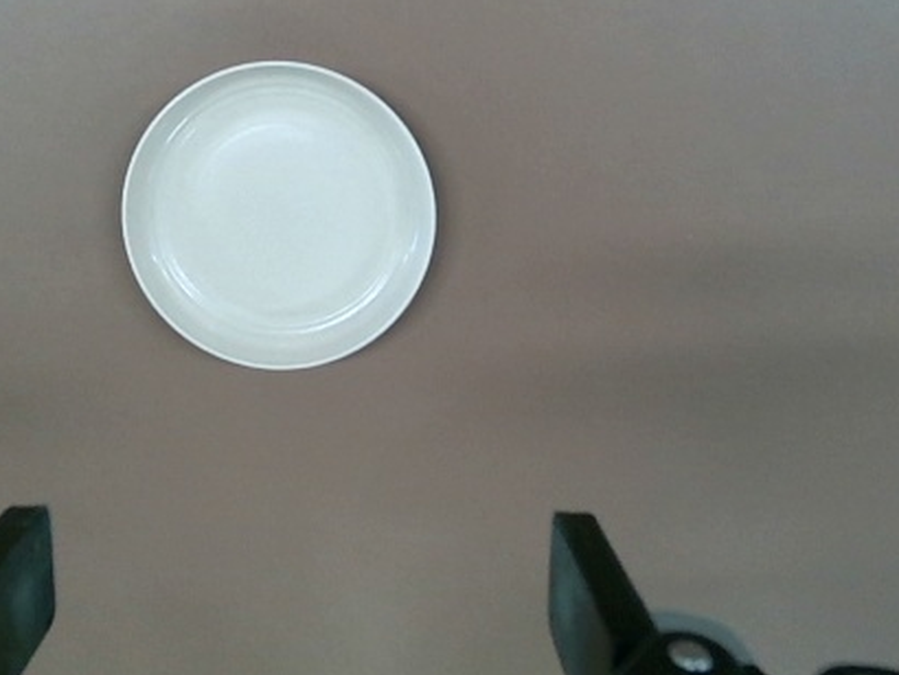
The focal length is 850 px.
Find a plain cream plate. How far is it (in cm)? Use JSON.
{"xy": [281, 213], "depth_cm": 55.5}
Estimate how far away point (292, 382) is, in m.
0.583
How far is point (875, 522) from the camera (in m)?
0.597
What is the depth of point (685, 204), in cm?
55.7
